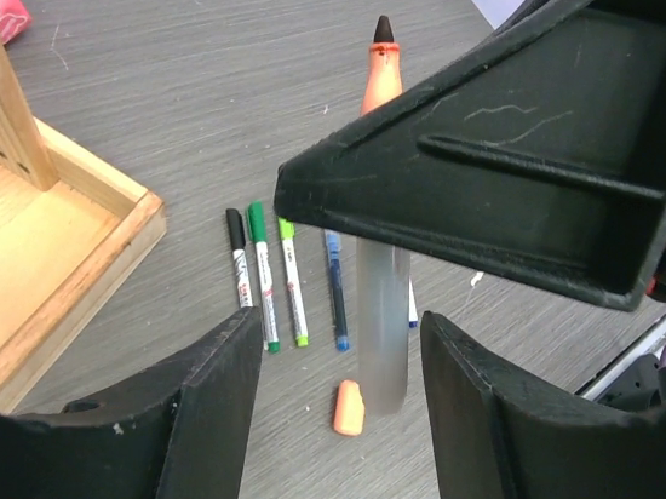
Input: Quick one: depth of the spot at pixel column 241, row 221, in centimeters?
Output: approximately 43.9 cm
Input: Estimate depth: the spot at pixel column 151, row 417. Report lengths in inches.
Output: approximately 2.7 in
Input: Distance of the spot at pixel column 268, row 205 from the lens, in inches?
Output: approximately 18.2 in
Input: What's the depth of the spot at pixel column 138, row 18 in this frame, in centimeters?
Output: approximately 51.3 cm
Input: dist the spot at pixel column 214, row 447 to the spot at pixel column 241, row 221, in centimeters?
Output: approximately 35.4 cm
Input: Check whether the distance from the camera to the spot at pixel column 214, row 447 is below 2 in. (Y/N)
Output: N
